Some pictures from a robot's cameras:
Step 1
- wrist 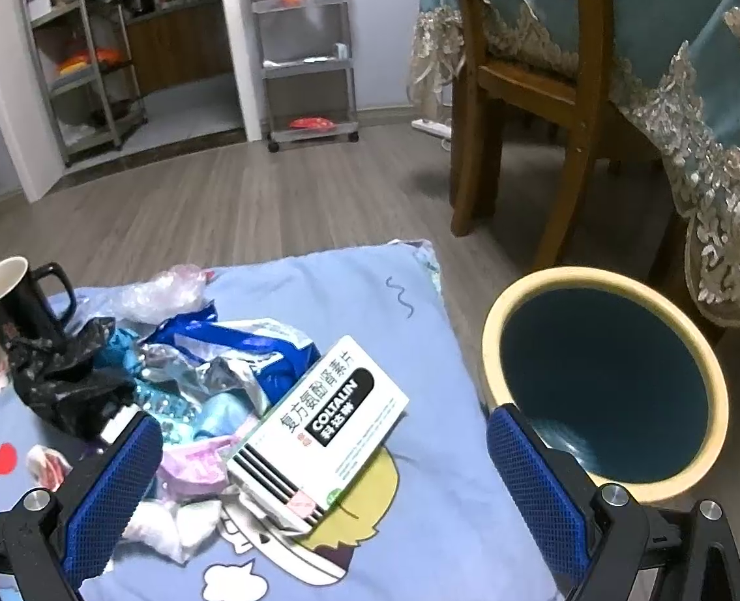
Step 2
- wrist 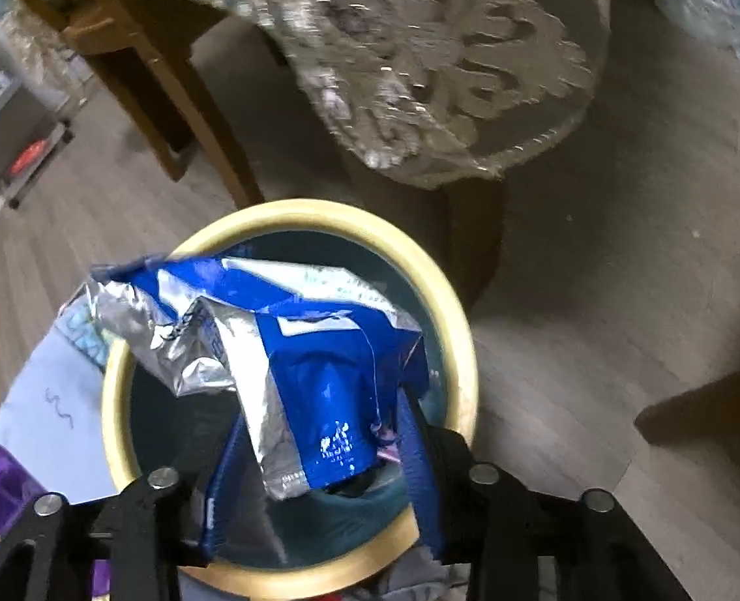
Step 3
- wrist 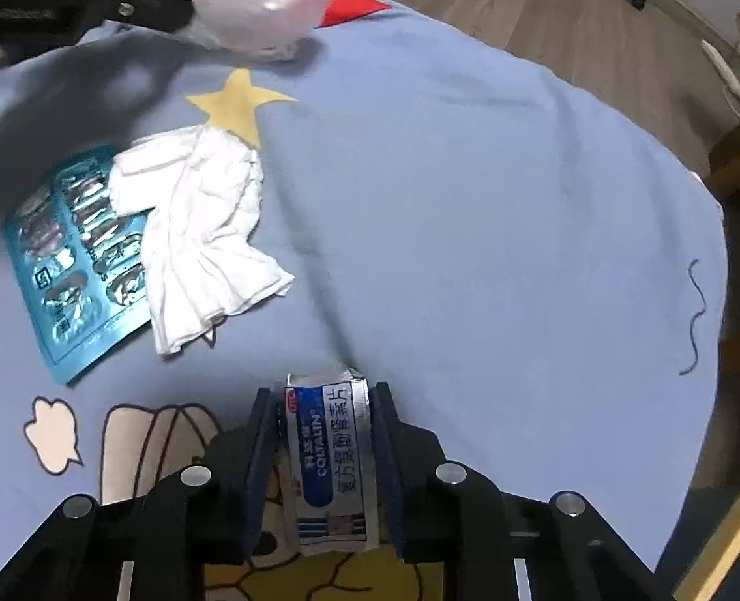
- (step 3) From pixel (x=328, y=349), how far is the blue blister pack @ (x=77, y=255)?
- 4.2 inches
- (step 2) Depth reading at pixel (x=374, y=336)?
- 4.7 inches
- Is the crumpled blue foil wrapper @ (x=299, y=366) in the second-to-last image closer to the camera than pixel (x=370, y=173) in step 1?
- Yep
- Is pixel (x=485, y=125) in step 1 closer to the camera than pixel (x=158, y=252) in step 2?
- Nope
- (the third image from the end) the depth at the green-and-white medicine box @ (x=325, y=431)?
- 10.2 inches
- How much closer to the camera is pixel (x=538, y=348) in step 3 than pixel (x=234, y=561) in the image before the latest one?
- 2.2 inches
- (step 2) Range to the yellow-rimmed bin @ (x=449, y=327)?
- 8.5 inches
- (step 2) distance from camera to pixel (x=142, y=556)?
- 1.9 inches
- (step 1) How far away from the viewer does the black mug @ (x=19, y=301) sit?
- 11.3 inches
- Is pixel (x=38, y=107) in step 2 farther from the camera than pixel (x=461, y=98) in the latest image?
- Yep
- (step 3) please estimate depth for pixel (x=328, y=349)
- 5.2 inches
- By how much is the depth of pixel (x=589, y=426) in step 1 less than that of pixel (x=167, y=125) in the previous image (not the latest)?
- 8.0 inches
